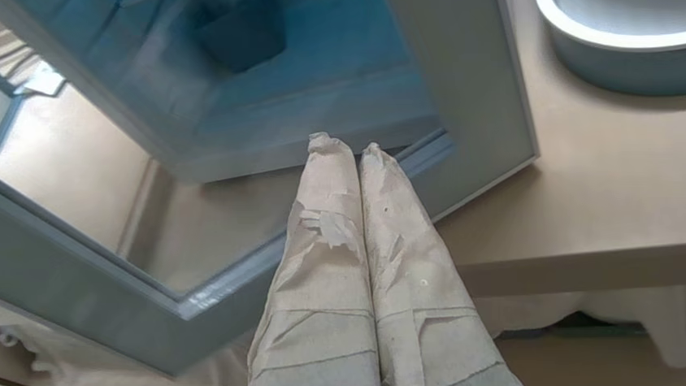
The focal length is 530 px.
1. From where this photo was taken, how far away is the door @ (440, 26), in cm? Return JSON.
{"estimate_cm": 32}
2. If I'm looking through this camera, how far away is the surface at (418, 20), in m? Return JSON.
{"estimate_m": 0.32}
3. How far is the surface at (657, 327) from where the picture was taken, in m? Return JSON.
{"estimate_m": 0.65}
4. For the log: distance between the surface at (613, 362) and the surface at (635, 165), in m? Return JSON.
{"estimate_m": 0.50}
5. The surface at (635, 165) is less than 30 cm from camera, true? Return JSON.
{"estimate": false}
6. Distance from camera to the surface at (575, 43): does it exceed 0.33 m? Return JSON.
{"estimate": true}
